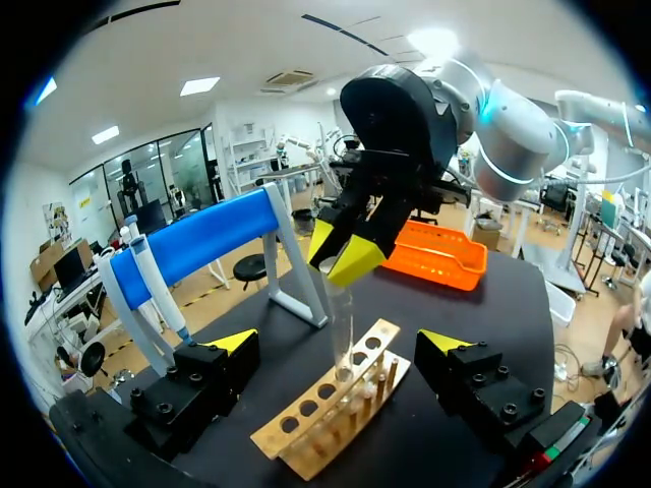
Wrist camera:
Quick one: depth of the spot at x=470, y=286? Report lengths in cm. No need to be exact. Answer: 43 centimeters
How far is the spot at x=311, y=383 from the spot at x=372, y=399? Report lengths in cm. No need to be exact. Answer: 10 centimeters
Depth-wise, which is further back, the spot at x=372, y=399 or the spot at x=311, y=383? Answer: the spot at x=311, y=383
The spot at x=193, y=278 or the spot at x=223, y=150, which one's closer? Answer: the spot at x=193, y=278
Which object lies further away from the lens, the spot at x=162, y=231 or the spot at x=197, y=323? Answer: the spot at x=197, y=323
